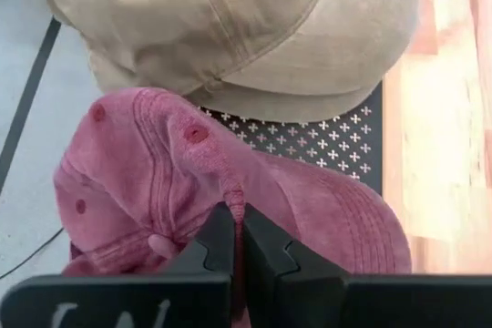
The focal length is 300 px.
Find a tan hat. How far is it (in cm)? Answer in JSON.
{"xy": [282, 60], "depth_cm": 19.6}
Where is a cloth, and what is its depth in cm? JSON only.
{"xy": [157, 163], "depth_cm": 13.1}
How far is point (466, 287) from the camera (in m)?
0.03
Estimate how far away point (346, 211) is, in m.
0.14
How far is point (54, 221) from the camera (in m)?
1.26
